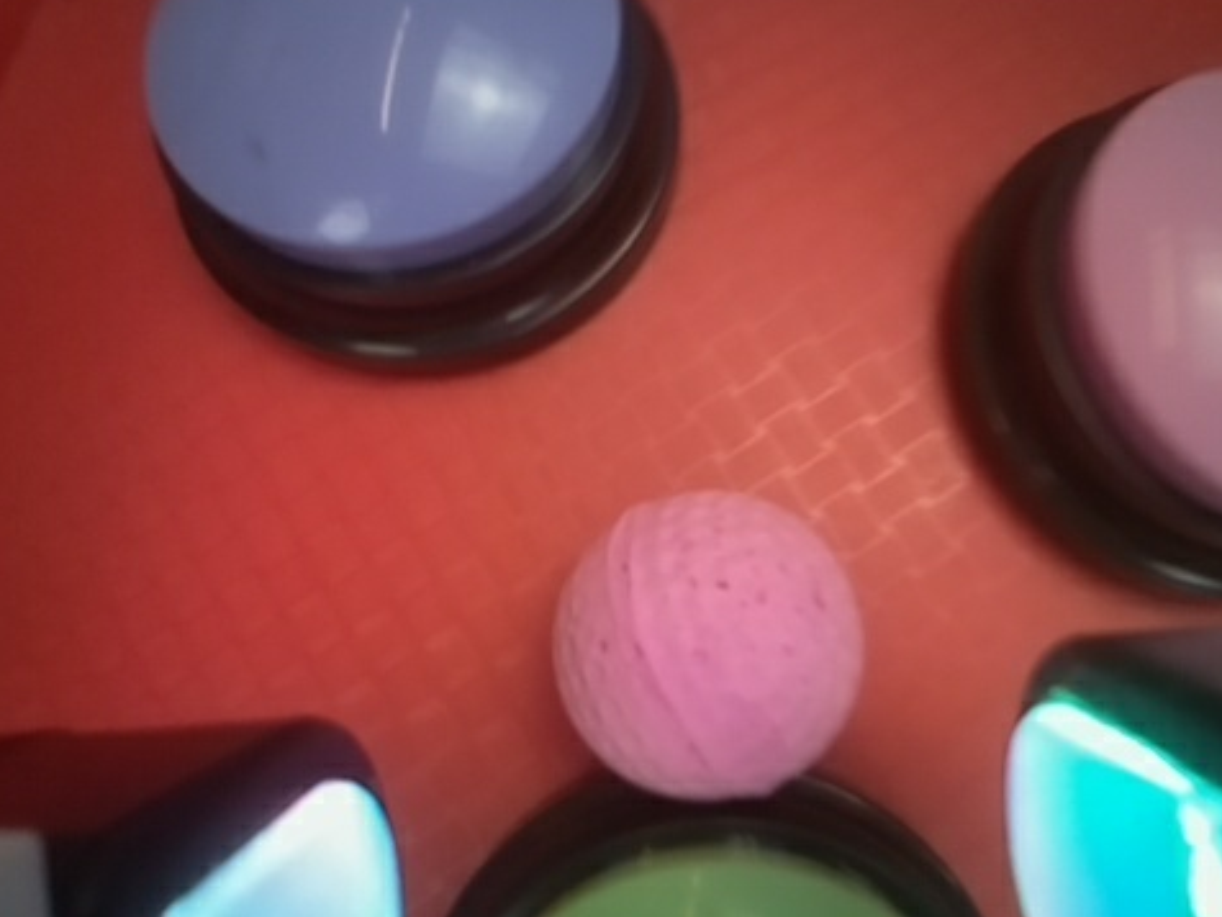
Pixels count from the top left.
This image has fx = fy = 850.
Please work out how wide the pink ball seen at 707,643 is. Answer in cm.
4 cm
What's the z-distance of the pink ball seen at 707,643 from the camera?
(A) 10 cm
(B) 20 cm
A
